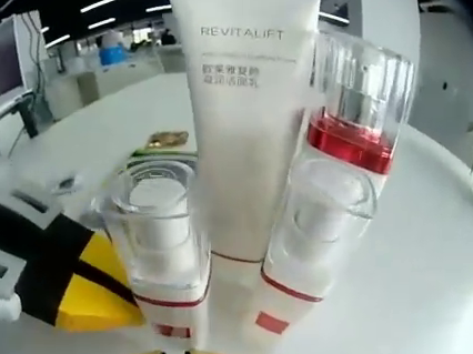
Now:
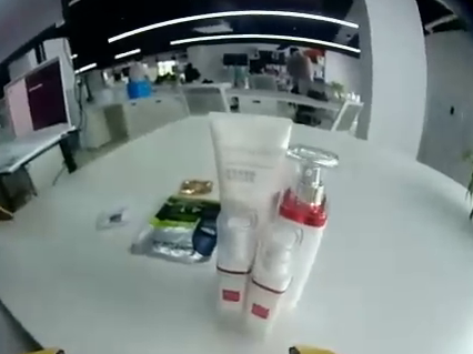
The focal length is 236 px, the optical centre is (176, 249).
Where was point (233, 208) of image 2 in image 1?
[217, 134]
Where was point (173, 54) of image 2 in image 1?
[149, 22]
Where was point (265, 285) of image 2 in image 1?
[291, 283]
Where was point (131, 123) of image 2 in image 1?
[103, 89]
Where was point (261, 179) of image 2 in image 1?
[270, 81]
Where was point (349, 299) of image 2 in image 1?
[375, 282]
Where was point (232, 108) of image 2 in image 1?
hidden
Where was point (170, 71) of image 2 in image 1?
[146, 38]
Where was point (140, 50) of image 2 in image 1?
[114, 19]
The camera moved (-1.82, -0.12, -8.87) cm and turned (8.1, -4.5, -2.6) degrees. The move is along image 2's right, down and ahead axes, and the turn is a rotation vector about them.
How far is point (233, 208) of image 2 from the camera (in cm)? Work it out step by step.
Same point in image 1: (217, 134)
Lens distortion: too large to triangulate
Depth ~ 18.7 cm
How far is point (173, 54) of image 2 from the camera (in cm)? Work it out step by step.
Same point in image 1: (149, 22)
Lens distortion: too large to triangulate
Depth ~ 368.1 cm
